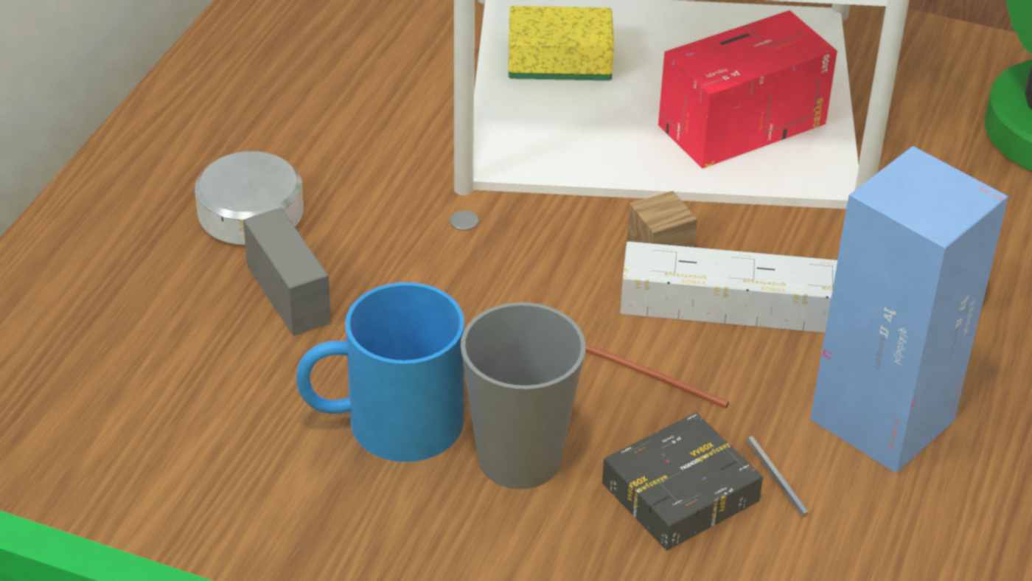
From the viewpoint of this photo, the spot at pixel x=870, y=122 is one hundred fifty-seven centimetres away.
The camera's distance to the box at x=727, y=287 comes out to one hundred fifty-one centimetres.
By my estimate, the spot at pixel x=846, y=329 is one hundred thirty-eight centimetres from the camera.
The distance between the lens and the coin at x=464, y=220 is one hundred sixty-one centimetres.
